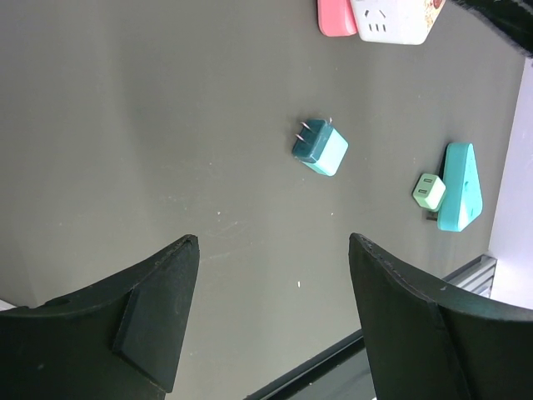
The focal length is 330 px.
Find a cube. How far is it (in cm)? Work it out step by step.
Location: (430, 191)
Edge pixels: (422, 207), (437, 176)
Span in the image = sqrt((437 - 422)^2 + (207 - 176)^2) = 34 px
Physical span ≈ 4.8 cm
Depth = focal length * physical span / span in the image = 330 * 4.8 / 34 = 46.6 cm
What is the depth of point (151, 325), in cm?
9.6
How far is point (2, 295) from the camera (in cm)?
20.8
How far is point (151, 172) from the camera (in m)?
0.248
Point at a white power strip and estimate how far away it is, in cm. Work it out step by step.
Location: (386, 21)
Edge pixels: (356, 22), (434, 22)
Span in the image = 434 - 356 = 78 px
Physical span ≈ 6.2 cm
Depth = focal length * physical span / span in the image = 330 * 6.2 / 78 = 26.2 cm
